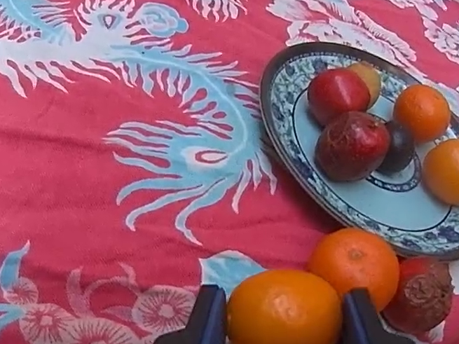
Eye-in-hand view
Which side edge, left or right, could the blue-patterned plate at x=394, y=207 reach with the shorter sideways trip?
right
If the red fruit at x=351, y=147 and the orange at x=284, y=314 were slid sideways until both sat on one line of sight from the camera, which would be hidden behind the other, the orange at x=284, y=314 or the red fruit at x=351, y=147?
the red fruit
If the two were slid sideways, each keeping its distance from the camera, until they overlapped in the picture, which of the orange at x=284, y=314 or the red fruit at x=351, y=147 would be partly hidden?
the red fruit
